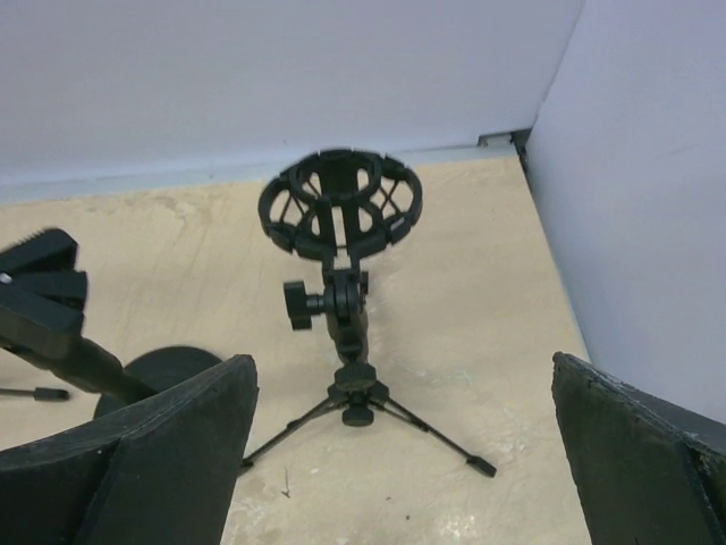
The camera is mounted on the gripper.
The spot at column 253, row 183 is at a depth of 0.513 metres.
From the lens, the spot at column 278, row 99 is about 0.477 metres away.
The camera is separated from the spot at column 100, row 261 by 0.475 metres.
The camera is separated from the spot at column 725, row 102 by 0.254 metres.
Subtracting the depth of the spot at column 267, row 510 from that of the spot at column 587, row 344 gives 0.084 metres.
